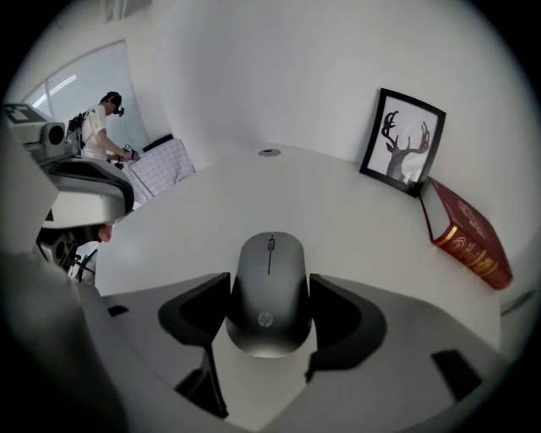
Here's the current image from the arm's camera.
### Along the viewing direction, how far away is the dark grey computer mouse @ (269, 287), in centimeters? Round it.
8

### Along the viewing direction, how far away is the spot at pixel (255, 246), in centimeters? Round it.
11

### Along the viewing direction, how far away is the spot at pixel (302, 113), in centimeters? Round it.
31

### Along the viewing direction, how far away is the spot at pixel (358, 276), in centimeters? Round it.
12

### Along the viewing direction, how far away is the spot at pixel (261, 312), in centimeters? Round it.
7

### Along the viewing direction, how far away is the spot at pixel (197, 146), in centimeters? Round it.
89

